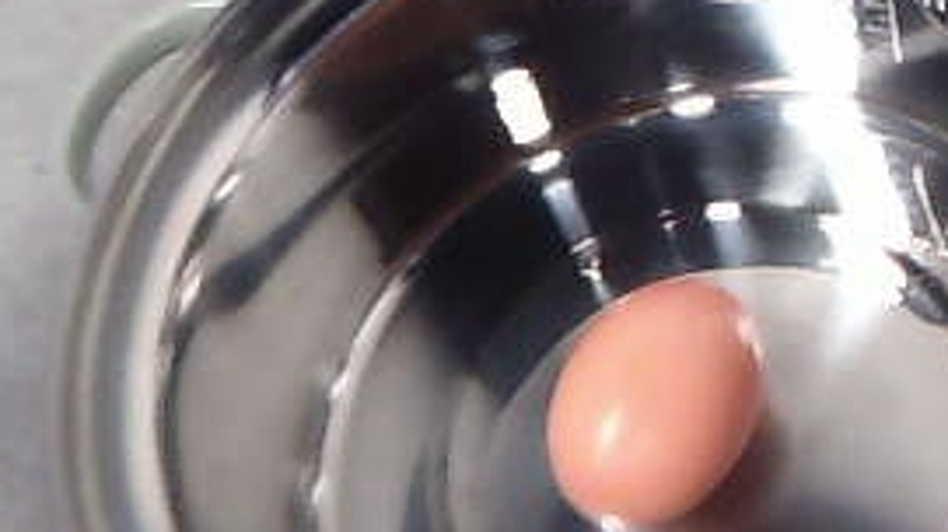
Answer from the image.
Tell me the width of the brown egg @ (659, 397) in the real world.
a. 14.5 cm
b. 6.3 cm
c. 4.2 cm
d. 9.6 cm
c
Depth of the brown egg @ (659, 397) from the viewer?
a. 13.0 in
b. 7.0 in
a
